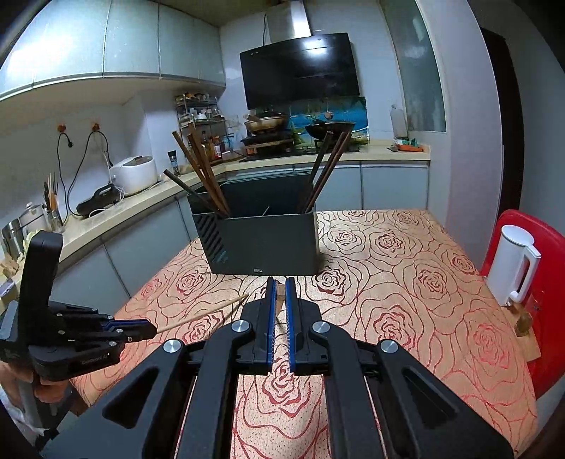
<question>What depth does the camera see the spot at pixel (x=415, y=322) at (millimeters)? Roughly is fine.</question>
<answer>That's 226 mm.</answer>
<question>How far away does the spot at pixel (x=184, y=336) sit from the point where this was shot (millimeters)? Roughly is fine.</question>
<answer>It's 266 mm away.</answer>
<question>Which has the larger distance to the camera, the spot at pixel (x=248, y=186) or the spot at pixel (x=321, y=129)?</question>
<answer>The spot at pixel (x=321, y=129).</answer>
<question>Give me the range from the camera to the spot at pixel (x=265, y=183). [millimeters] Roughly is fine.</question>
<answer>350 mm.</answer>
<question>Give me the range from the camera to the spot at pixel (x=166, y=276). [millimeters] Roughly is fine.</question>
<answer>Somewhere near 417 mm.</answer>
